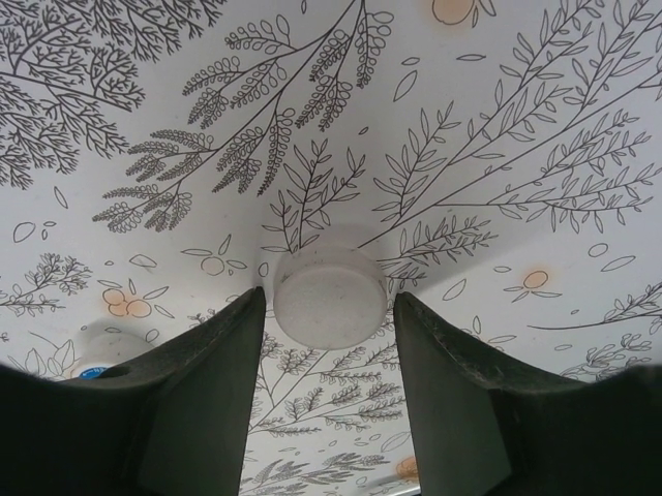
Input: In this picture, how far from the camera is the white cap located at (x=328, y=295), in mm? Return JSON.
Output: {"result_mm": 133}
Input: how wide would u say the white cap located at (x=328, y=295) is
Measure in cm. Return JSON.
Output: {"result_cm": 3.8}
